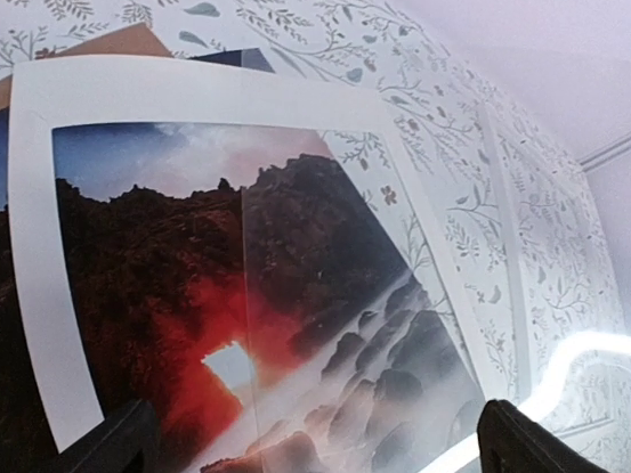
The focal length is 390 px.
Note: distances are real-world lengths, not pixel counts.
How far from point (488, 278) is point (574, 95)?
0.543 meters

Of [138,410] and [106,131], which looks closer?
[138,410]

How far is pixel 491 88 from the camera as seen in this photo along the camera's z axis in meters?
0.554

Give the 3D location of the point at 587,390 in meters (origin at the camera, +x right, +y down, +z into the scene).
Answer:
(0.373, 0.213, 0.417)

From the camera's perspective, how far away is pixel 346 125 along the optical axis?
302mm

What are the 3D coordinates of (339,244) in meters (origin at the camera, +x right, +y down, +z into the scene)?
(0.015, 0.005, 0.251)

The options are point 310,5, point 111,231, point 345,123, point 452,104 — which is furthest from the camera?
point 452,104

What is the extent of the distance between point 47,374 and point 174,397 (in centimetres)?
5.9

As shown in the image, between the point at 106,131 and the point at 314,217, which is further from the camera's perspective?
the point at 314,217

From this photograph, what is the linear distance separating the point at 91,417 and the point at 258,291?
0.354 feet

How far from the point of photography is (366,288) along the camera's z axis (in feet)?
0.823

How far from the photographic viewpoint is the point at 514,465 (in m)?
0.073

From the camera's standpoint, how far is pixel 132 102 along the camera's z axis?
0.201 meters

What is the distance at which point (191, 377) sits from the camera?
0.170 m

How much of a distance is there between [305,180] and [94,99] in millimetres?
142

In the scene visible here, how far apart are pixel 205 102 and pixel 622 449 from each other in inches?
31.28

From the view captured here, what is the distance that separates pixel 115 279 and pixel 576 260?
0.627m

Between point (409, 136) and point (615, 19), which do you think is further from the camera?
point (615, 19)

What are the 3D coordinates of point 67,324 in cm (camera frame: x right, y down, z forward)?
(-11.0, 3.9, 14.6)

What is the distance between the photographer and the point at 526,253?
0.414m

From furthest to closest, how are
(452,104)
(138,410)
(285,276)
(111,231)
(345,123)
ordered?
(452,104) → (345,123) → (285,276) → (111,231) → (138,410)

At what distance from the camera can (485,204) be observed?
1.279ft

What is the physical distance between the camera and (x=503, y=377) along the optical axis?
0.310 meters
